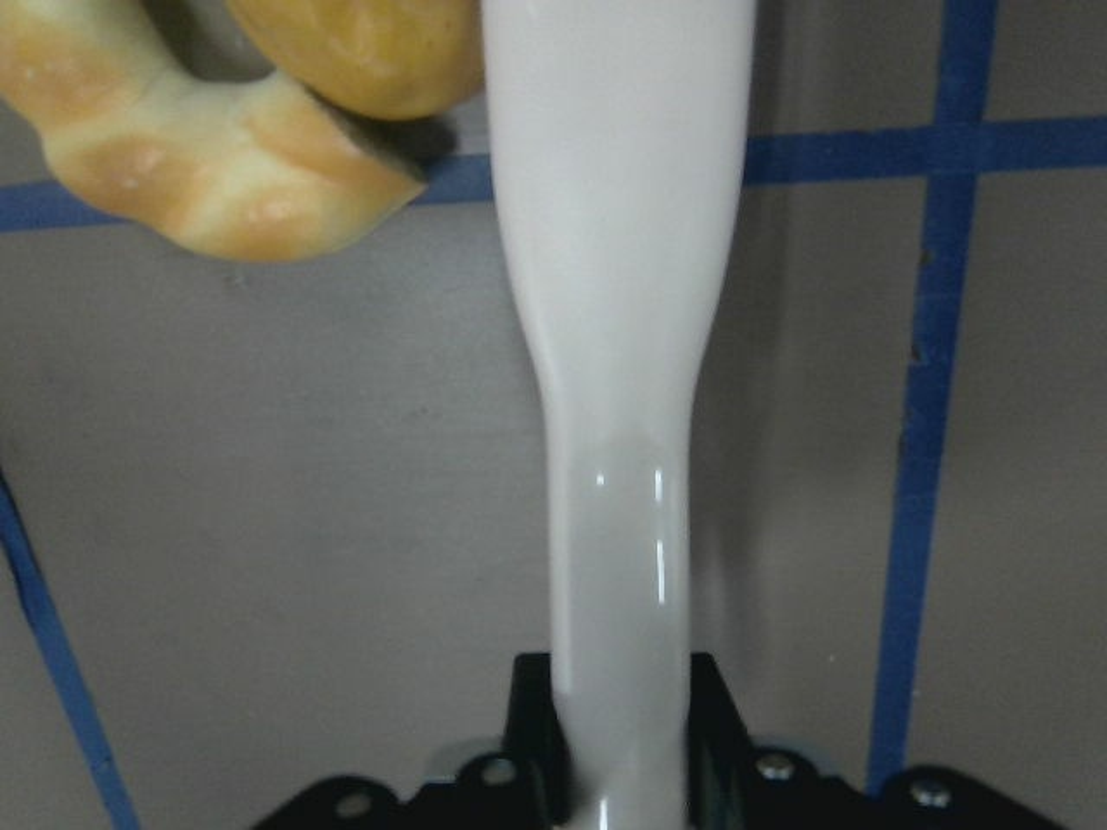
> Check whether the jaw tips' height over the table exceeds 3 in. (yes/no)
no
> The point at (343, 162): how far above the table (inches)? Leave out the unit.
0.8
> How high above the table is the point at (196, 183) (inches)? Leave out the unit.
0.9
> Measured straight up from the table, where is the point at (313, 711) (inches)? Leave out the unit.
0.0
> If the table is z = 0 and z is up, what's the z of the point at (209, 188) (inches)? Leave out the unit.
0.9
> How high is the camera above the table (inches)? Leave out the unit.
7.0
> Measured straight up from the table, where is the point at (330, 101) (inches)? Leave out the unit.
0.7
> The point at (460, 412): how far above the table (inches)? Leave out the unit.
0.0
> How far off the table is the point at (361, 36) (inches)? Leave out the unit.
1.2
